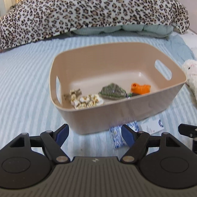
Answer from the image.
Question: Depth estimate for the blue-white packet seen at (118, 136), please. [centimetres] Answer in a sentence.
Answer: The blue-white packet seen at (118, 136) lies at roughly 21.7 centimetres from the camera.

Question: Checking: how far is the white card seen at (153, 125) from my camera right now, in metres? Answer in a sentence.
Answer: The camera is separated from the white card seen at (153, 125) by 0.234 metres.

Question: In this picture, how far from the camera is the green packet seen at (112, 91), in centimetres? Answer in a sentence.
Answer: The z-distance from the camera to the green packet seen at (112, 91) is 28.9 centimetres.

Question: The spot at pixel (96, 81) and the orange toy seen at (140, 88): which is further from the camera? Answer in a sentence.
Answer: Of the two, the spot at pixel (96, 81) and the orange toy seen at (140, 88), the farther is the spot at pixel (96, 81).

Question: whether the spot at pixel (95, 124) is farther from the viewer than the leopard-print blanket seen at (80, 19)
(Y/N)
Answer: N.

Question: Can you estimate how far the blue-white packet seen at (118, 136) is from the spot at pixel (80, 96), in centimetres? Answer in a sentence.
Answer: The estimated distance from the blue-white packet seen at (118, 136) to the spot at pixel (80, 96) is 15.6 centimetres.

